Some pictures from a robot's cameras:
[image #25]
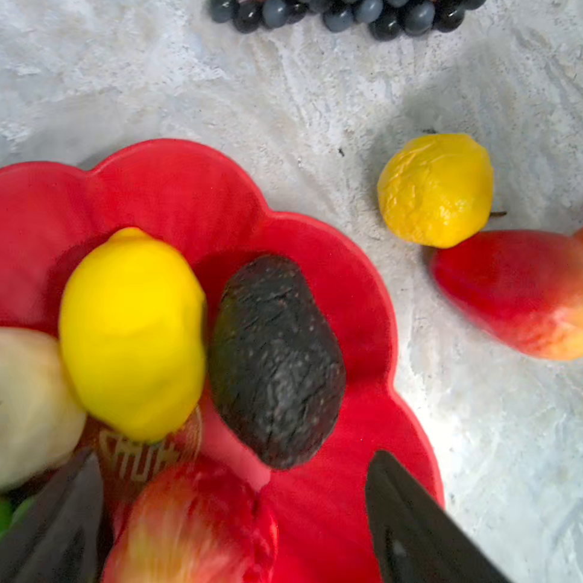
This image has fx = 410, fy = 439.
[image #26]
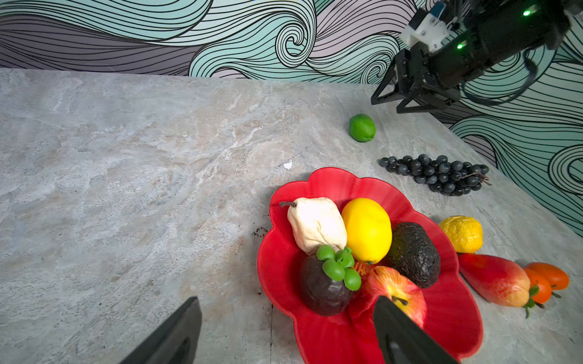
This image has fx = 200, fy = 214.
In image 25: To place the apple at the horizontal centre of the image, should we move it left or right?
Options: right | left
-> right
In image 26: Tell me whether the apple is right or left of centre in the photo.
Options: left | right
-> right
